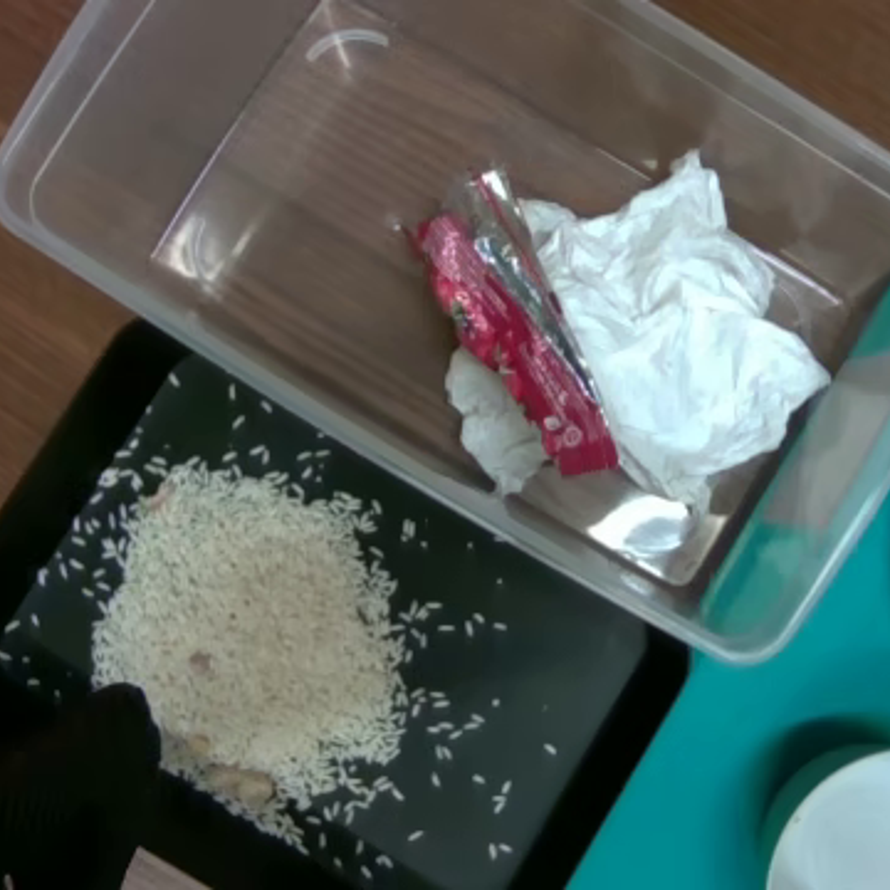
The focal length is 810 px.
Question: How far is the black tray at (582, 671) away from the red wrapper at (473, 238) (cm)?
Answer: It's about 19.5 centimeters.

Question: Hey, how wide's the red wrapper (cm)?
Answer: Just about 3.9 centimeters.

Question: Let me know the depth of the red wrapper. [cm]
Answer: The camera is 32.3 centimeters from the red wrapper.

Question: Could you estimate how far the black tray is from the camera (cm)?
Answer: It's 36.4 centimeters away.

